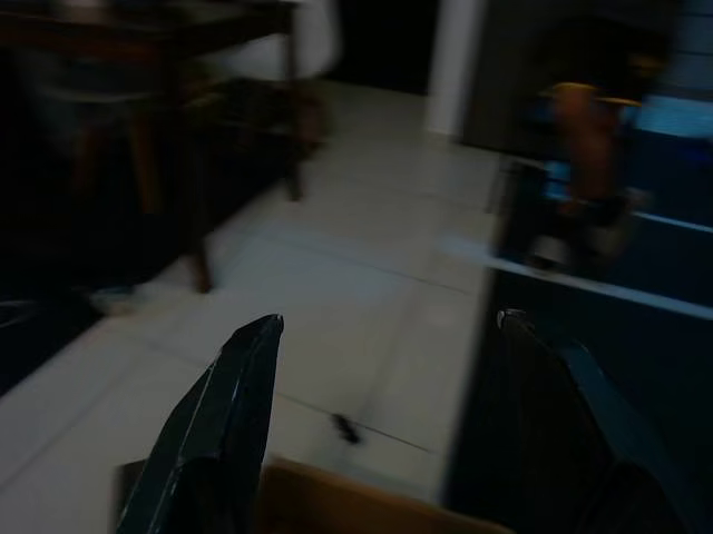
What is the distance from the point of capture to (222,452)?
6.8 centimetres

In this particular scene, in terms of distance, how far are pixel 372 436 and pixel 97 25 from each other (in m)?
1.02

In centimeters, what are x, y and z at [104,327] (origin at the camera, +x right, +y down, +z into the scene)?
(-62.5, 15.7, 112.5)

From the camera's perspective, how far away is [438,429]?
93.7 cm

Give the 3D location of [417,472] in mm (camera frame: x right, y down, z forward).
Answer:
(118, 399, 870)

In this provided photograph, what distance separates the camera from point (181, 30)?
3.130ft

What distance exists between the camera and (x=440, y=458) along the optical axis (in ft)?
2.93

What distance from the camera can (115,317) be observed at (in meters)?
1.15

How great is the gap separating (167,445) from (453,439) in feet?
3.08

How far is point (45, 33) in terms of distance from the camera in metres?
0.96

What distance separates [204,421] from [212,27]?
1.14 metres

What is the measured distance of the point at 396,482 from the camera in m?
0.85

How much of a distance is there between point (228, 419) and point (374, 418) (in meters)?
0.93

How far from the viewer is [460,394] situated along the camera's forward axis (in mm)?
1004

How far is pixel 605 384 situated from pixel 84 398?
1121 mm

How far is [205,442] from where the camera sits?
0.225ft

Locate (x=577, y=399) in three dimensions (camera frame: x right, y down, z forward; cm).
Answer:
(3.6, 2.2, 7.4)
